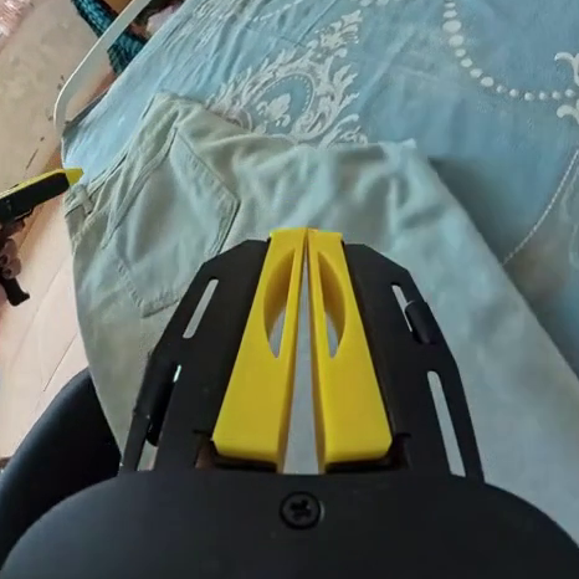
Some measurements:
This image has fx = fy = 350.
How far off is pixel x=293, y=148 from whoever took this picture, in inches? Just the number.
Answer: 11.8
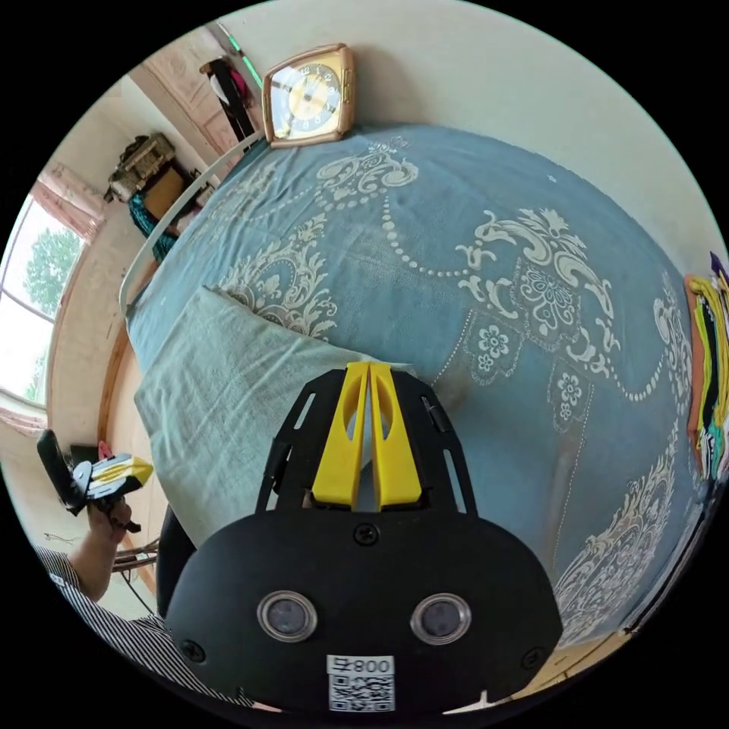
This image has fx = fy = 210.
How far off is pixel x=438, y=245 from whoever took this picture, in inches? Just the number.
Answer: 10.5
